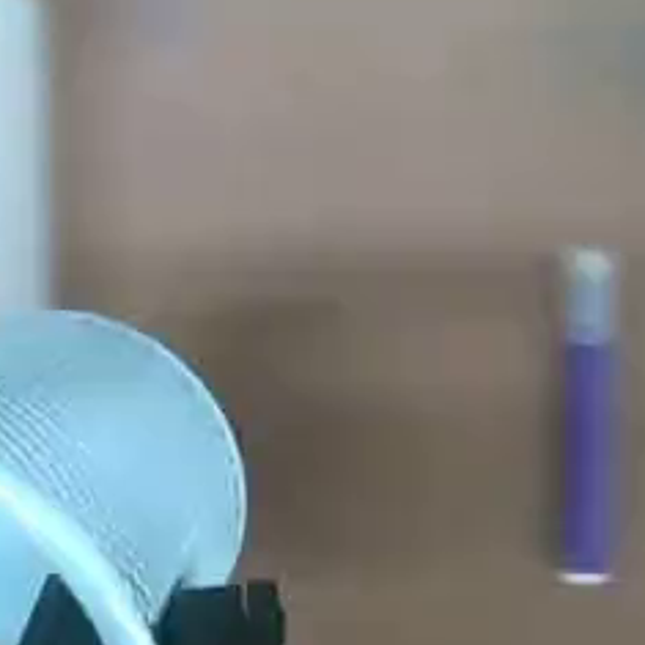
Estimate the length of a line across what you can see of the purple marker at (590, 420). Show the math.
True size ≈ 13.2 cm
Edges: (589, 583), (592, 248)
Size in pixels = √((592 - 589)² + (583 - 248)²) = 335 px
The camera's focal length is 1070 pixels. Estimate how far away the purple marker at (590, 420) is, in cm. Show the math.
Depth = focal length · true size / size in pixels = 1070 · 13.2 / 335 = 42.2 cm
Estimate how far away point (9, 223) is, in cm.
41.1
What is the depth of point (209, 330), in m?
0.415
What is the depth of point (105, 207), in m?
0.409
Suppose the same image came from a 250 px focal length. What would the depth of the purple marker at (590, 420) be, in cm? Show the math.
Depth = focal length · true size / size in pixels = 250 · 13.2 / 335 = 9.9 cm
